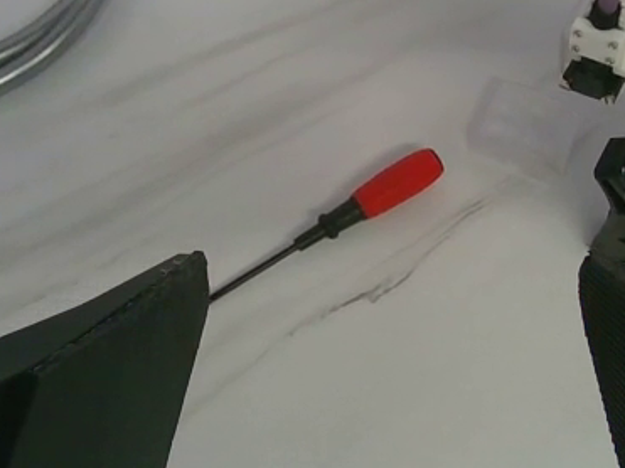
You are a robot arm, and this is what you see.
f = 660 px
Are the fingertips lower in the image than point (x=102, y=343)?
no
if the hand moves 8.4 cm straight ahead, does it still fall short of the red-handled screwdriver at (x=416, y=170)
yes
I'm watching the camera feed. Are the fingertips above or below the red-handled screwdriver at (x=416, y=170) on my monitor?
below
